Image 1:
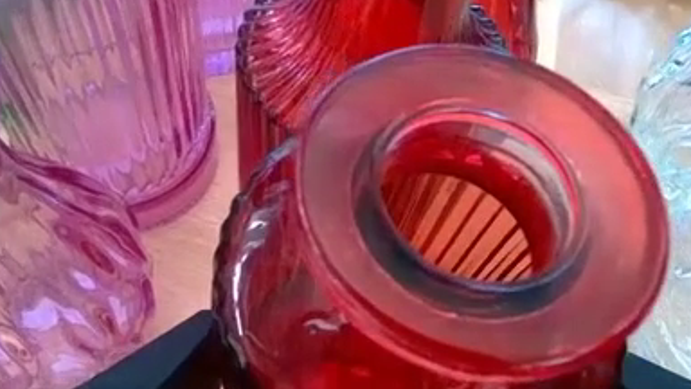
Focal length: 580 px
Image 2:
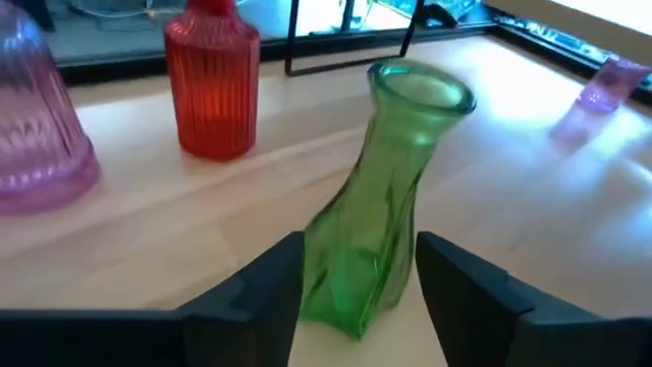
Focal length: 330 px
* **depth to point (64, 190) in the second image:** 19.3 cm
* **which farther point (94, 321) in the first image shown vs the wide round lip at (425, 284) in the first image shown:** Point (94, 321) in the first image shown
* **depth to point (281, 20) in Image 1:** 11.6 cm
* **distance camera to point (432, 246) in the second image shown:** 9.2 cm
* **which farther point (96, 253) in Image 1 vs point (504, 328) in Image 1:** Point (96, 253) in Image 1
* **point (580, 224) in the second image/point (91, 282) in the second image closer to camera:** Point (91, 282) in the second image
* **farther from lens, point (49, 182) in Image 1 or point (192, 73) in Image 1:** Point (192, 73) in Image 1
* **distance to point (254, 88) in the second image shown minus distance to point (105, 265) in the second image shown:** 5.9 cm
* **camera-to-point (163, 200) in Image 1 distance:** 17.8 cm
